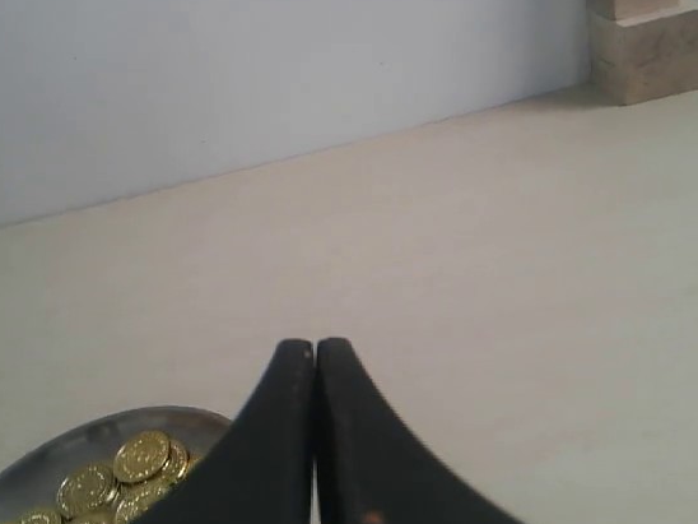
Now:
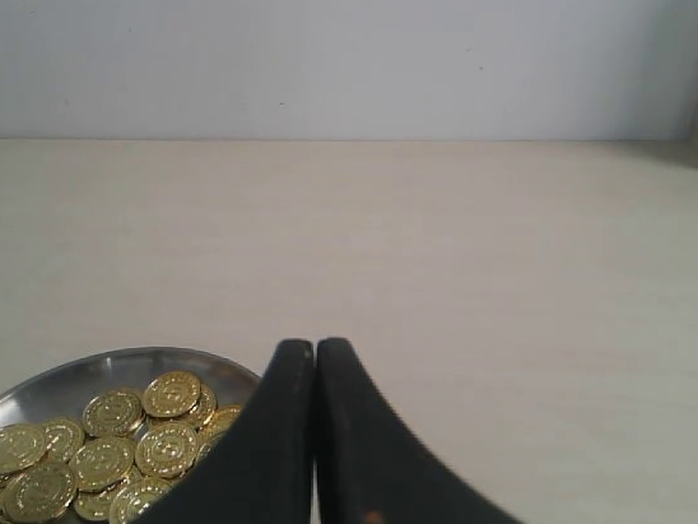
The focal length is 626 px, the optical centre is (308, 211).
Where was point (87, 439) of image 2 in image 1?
[64, 522]
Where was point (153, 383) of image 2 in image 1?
[121, 449]
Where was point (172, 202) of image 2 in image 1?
[113, 263]
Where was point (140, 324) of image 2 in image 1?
[101, 393]
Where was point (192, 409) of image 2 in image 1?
[165, 466]
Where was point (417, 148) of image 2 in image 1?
[342, 151]
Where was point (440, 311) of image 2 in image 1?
[390, 304]
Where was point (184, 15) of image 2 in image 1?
[82, 79]
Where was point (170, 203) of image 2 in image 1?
[111, 265]
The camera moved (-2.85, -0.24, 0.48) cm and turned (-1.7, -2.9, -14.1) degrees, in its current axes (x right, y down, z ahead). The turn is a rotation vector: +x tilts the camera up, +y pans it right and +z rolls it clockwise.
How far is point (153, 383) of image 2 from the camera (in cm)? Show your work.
In image 1: (121, 449)
Lens distortion: small
Without the rotation = (121, 449) rotated by (1.7, 2.9, 14.1) degrees = (108, 377)
Parallax in x = 108 - 153 = -45 px
Pixels from centre = 108 - 308 = -200 px
Depth = (focal length * move right - pixels from centre * move ahead) / parallax = (626 * (-2.85) - (-200) * 0.48) / (-45) = (-1784.1 - (-96)) / (-45) = -1688.1 / (-45) = 37.5 cm
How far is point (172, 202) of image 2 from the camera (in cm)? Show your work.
In image 1: (113, 263)
Lens distortion: small
Without the rotation = (113, 263) rotated by (1.7, 2.9, 14.1) degrees = (143, 199)
Parallax in x = 143 - 172 = -29 px
Pixels from centre = 143 - 308 = -165 px
Depth = (focal length * move right - pixels from centre * move ahead) / parallax = (626 * (-2.85) - (-165) * 0.48) / (-29) = (-1784.1 - (-79.2)) / (-29) = -1704.9 / (-29) = 58.8 cm
